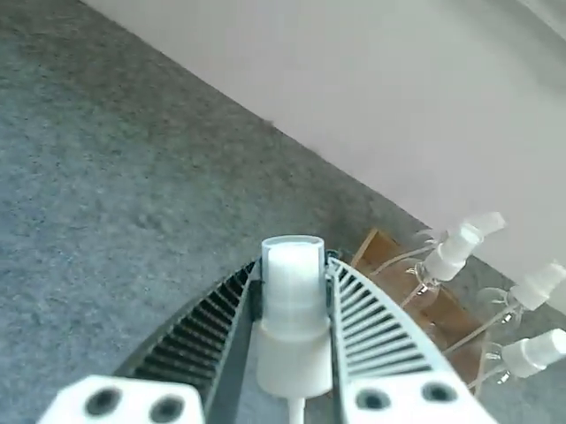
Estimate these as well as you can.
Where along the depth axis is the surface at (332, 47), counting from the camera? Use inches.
It's about 15.6 in away.

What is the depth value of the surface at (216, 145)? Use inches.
Around 16.1 in.

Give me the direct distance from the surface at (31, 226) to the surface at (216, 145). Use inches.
I'd say 7.3 in.

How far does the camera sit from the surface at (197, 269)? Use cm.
31.9 cm or so.

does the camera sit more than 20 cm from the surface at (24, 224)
Yep.

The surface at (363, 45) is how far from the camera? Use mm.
388 mm or so.

